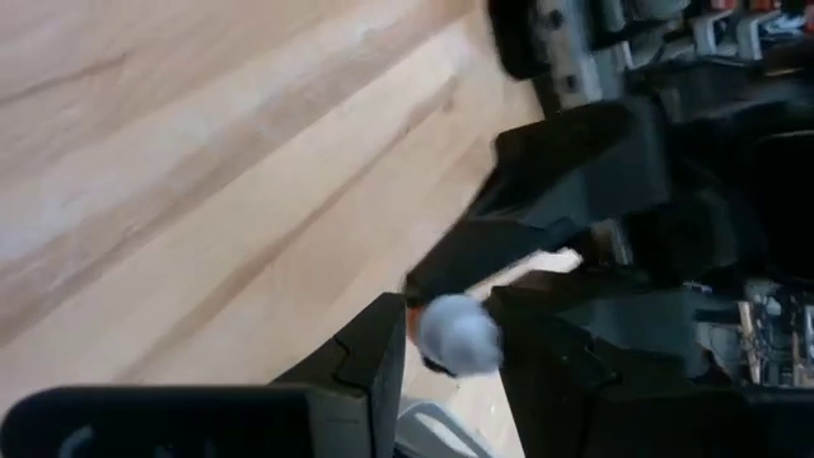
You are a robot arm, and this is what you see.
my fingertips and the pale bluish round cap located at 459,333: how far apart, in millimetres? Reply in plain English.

The pale bluish round cap located at 459,333 is located 18 mm from the end effector's fingertips.

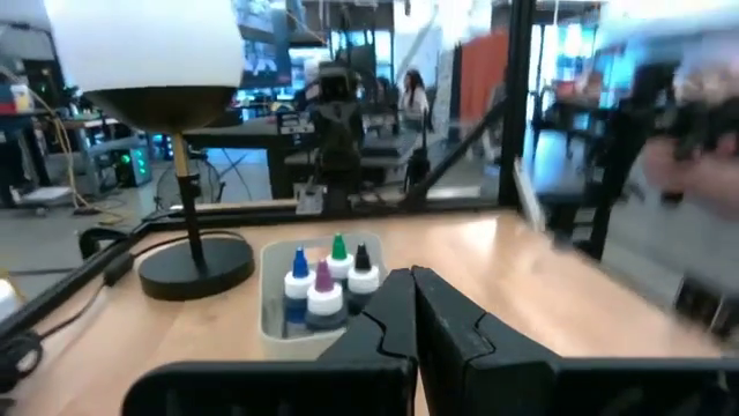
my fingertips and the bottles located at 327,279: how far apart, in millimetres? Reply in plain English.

The bottles located at 327,279 is located 190 mm from the end effector's fingertips.

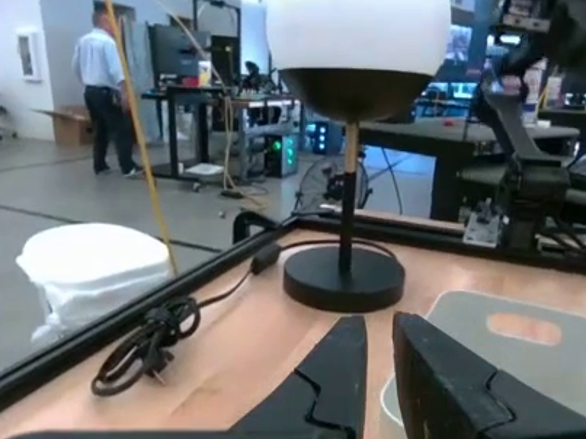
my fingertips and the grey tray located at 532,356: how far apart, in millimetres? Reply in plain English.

The grey tray located at 532,356 is located 332 mm from the end effector's fingertips.

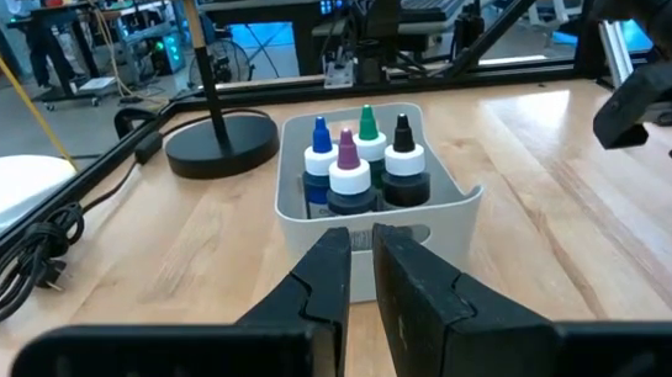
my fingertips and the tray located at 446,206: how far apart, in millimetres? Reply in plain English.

The tray located at 446,206 is located 156 mm from the end effector's fingertips.

